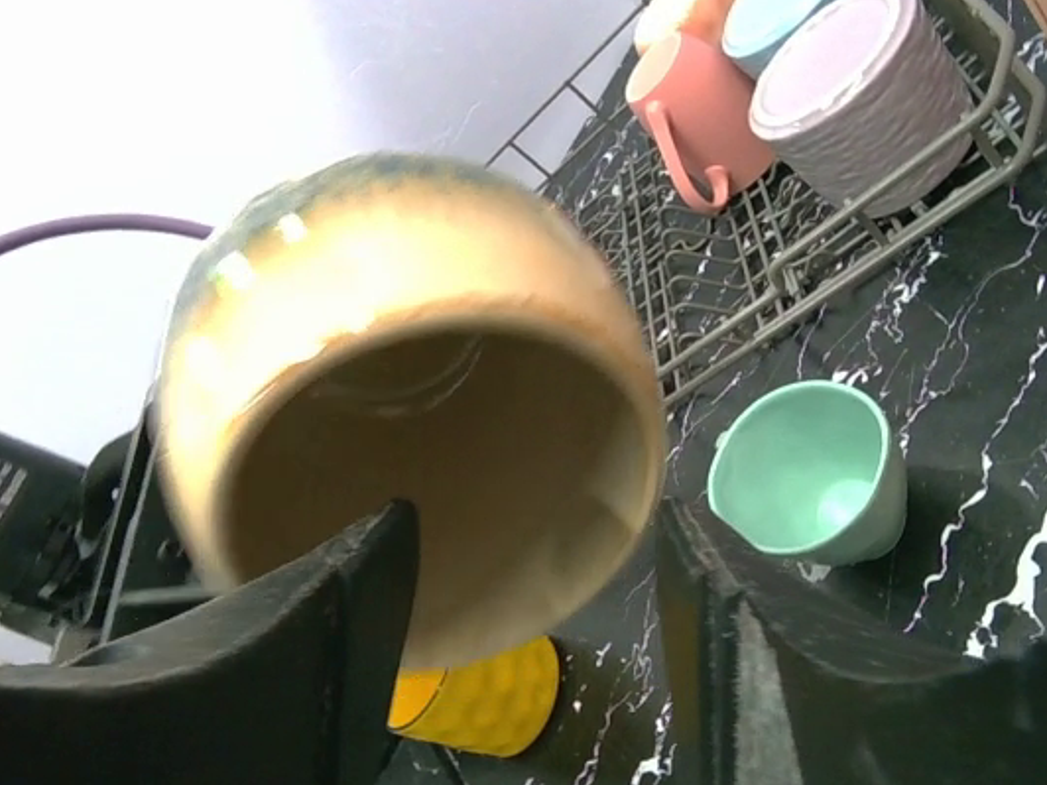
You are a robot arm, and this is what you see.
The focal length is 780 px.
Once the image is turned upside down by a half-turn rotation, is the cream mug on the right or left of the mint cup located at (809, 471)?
right
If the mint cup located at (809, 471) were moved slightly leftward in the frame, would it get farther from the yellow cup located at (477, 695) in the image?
no
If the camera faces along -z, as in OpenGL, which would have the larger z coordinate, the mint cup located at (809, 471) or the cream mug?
the cream mug
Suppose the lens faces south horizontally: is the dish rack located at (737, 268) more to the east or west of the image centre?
west
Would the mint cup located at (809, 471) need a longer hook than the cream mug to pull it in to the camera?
yes
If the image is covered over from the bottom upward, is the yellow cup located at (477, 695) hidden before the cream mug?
yes
